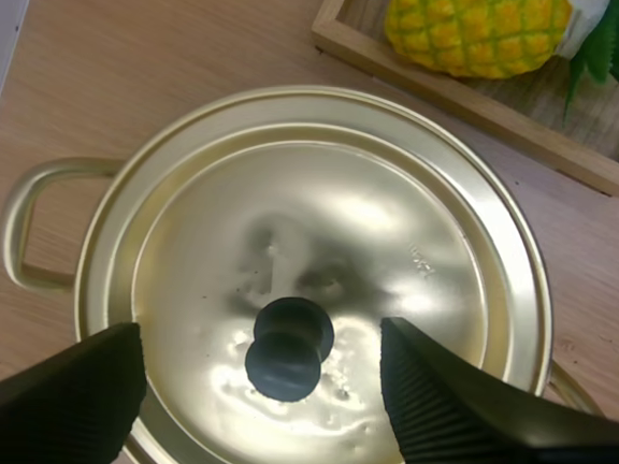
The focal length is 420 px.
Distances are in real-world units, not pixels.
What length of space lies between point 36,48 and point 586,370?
13.08 inches

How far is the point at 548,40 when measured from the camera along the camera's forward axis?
14.5cm

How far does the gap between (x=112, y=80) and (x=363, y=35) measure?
5.24 inches

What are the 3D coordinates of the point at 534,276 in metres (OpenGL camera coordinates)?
(0.074, -0.015, -0.136)

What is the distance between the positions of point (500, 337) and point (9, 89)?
0.269 m

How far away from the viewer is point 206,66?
0.213 metres

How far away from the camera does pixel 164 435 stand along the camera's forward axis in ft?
0.541

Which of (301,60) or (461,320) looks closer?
(461,320)

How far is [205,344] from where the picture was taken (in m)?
0.158

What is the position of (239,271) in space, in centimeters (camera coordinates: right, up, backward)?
(-2.5, -1.4, -15.1)

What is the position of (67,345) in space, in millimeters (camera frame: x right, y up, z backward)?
(-145, -68, -247)

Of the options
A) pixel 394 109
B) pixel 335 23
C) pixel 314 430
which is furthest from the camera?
pixel 335 23

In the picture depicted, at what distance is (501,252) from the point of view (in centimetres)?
13.7

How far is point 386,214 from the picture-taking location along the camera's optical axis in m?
0.142

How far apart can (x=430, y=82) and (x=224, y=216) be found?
0.105m

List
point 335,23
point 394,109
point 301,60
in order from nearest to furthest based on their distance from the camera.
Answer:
point 394,109 → point 335,23 → point 301,60

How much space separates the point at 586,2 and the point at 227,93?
153 millimetres

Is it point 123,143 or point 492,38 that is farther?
point 123,143

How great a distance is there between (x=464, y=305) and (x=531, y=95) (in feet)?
0.358

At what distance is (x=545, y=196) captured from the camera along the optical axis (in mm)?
202

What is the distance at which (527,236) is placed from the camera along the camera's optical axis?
0.442ft

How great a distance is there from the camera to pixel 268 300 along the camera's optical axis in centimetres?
15.0
